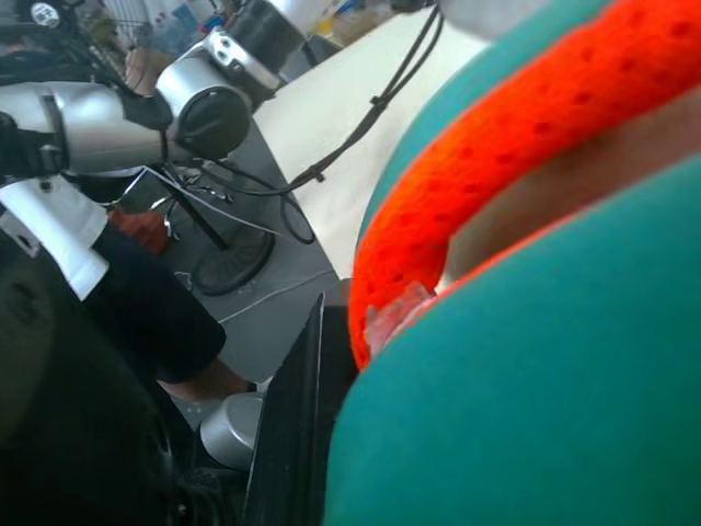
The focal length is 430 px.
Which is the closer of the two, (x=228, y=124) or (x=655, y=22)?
(x=655, y=22)

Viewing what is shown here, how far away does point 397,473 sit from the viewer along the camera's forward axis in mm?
53

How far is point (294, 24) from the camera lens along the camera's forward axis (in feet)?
1.075

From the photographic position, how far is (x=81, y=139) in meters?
0.309

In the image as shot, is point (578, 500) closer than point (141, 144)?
Yes

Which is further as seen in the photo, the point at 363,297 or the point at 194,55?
the point at 194,55

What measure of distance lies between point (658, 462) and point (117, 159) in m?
0.362

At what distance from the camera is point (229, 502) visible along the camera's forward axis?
0.384m

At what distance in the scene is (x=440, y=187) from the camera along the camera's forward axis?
65mm

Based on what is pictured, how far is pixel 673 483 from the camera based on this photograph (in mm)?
46

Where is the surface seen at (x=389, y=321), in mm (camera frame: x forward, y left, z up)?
(67, -7, -9)

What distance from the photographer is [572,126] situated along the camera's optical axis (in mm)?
65

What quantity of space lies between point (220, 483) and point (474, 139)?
0.421m

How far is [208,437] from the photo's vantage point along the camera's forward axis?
0.457 meters

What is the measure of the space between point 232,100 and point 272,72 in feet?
0.130

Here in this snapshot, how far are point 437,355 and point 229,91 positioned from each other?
1.062ft

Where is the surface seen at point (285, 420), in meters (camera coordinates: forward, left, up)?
(0.066, 0.009, -0.024)

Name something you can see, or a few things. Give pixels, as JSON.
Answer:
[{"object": "orange strap", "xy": [514, 166]}]
